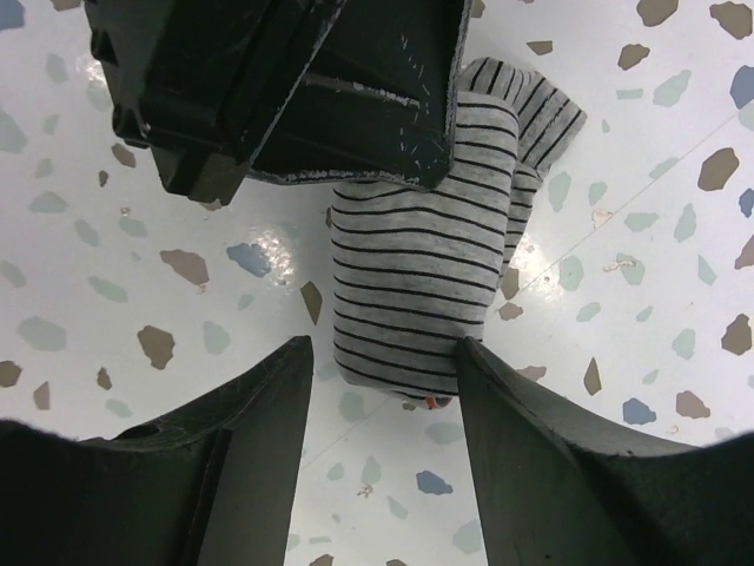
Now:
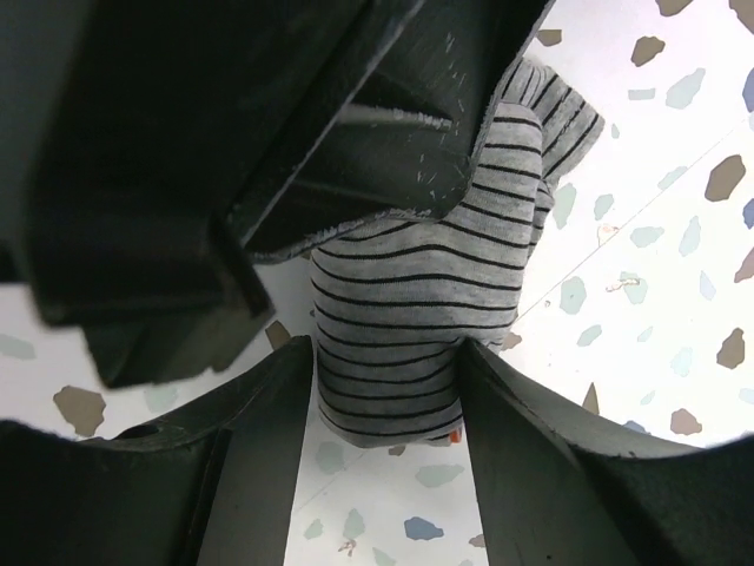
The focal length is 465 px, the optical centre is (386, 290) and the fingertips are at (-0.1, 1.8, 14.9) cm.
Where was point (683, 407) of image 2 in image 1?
[689, 389]
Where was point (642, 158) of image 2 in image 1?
[633, 150]
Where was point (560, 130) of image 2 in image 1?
[546, 124]
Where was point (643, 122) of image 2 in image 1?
[633, 118]
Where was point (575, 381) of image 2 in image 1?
[576, 355]
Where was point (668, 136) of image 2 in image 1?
[658, 130]
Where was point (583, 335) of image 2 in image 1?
[582, 311]
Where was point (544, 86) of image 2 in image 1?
[533, 87]
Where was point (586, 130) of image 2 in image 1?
[569, 123]
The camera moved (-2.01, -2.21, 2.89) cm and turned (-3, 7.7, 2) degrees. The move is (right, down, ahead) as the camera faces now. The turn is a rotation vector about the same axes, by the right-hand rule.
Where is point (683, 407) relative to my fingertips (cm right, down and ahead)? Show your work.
Match in image 1: (689, 389)
Lens distortion: small
Corrected for the turn = (689, 389) rotated by (3, -7.7, -2) degrees = (607, 349)
Parallax in x = 607 − 683 = -76 px
Pixels from centre = 607 − 386 = 221 px
Depth = (focal length × move right − pixels from centre × move ahead) / parallax = (465 × (-2.01) − 221 × 2.89) / (-76) = (-934.65 − 638.69) / (-76) = -1573.34 / (-76) = 20.7 cm
Right of the camera ≈ 13.4 cm
Down from the camera ≈ 5.3 cm
Offset = (right, down, depth) − fingertips = (13.4, 5.3, 20.7) − (-0.1, 1.8, 14.9) = (13.5, 3.5, 5.8) cm
Between the fingers? no
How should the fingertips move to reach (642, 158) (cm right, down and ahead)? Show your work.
Match in image 1: (633, 150)
Lens distortion: small
Corrected for the turn = (633, 150) rotated by (3, -7.7, -2) degrees = (556, 125)
Parallax in x = 556 − 642 = -86 px
Pixels from centre = 556 − 386 = 170 px
Depth = (focal length × move right − pixels from centre × move ahead) / parallax = (465 × (-2.01) − 170 × 2.89) / (-86) = (-934.65 − 491.3) / (-86) = -1425.95 / (-86) = 16.6 cm
Right of the camera ≈ 9.3 cm
Down from the camera ≈ -4.8 cm
Offset = (right, down, depth) − fingertips = (9.3, -4.8, 16.6) − (-0.1, 1.8, 14.9) = (9.4, -6.6, 1.7) cm
Between the fingers? no
